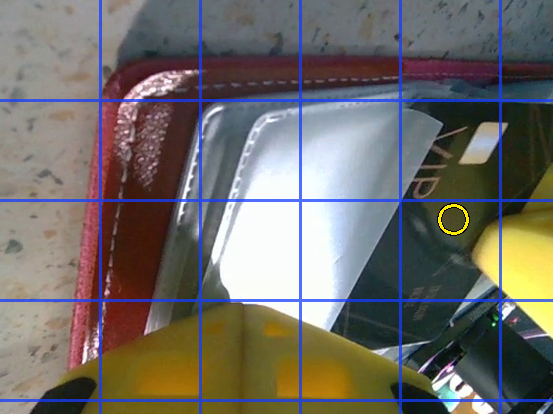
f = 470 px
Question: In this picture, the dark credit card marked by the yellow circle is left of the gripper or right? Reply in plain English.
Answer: My answer: right.

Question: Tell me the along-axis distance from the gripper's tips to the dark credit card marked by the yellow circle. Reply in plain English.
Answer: Looks like 0.037 metres.

